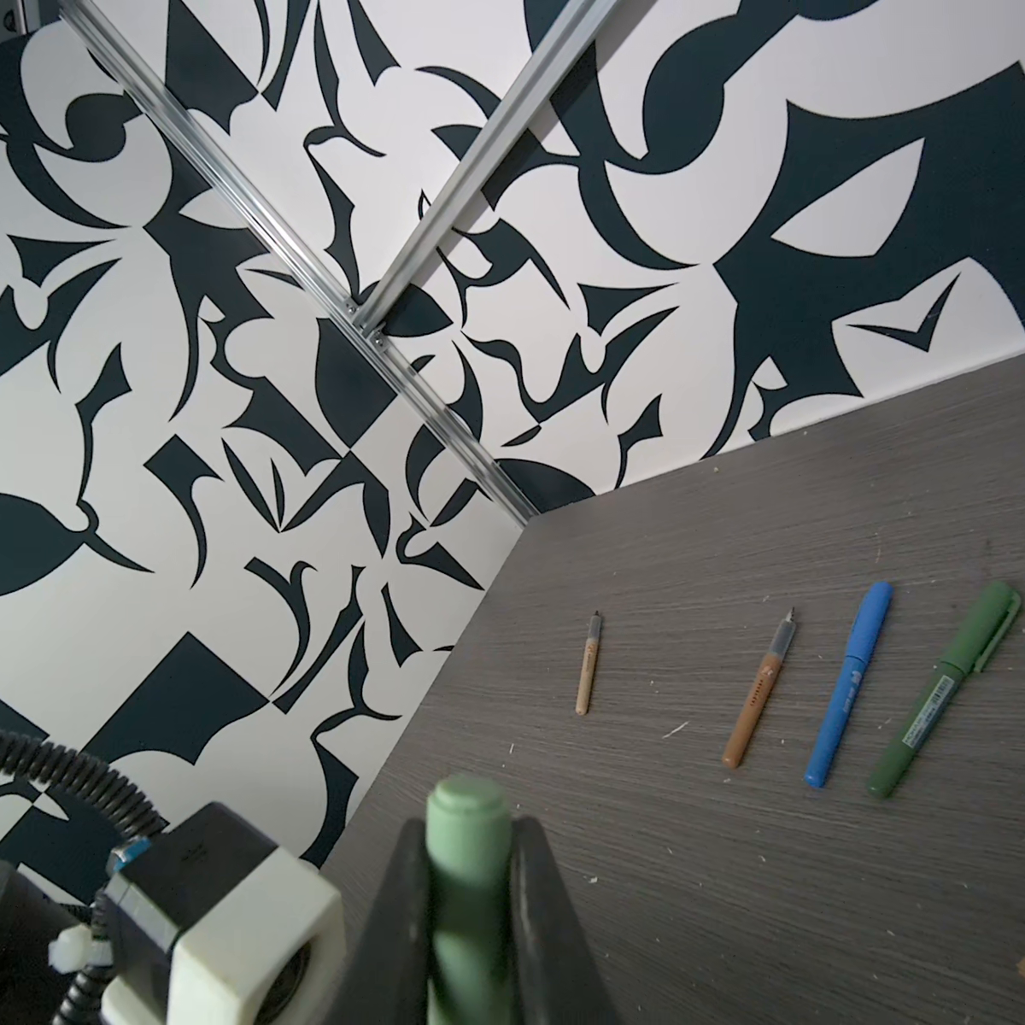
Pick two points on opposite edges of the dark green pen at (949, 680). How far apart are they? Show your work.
Real size ~ 13.4 cm
Endpoints: (876, 795), (1010, 587)
Size in the image = sqrt((1010 - 876)**2 + (795 - 587)**2) = 247 px
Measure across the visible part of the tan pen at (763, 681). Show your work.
Real size ~ 11.9 cm
Endpoints: (728, 767), (793, 610)
Size in the image = sqrt((793 - 728)**2 + (767 - 610)**2) = 170 px
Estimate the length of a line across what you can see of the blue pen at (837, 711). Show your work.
Real size ~ 13.7 cm
Endpoints: (812, 785), (882, 582)
Size in the image = sqrt((882 - 812)**2 + (785 - 582)**2) = 215 px
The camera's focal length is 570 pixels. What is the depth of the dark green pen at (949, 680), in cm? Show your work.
Distance = focal length * real size / size in the image = 570 * 13.4 / 247 = 30.9 cm
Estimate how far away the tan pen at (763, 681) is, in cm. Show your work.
Distance = focal length * real size / size in the image = 570 * 11.9 / 170 = 39.9 cm
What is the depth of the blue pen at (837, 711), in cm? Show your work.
Distance = focal length * real size / size in the image = 570 * 13.7 / 215 = 36.3 cm
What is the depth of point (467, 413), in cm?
93.0
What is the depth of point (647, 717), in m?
0.466
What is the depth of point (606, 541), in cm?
71.7
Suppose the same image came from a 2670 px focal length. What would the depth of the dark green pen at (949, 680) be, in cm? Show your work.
Distance = focal length * real size / size in the image = 2670 * 13.4 / 247 = 144.9 cm
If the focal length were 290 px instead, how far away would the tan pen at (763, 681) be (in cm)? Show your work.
Distance = focal length * real size / size in the image = 290 * 11.9 / 170 = 20.3 cm
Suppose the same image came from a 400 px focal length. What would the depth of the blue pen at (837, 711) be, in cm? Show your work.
Distance = focal length * real size / size in the image = 400 * 13.7 / 215 = 25.5 cm
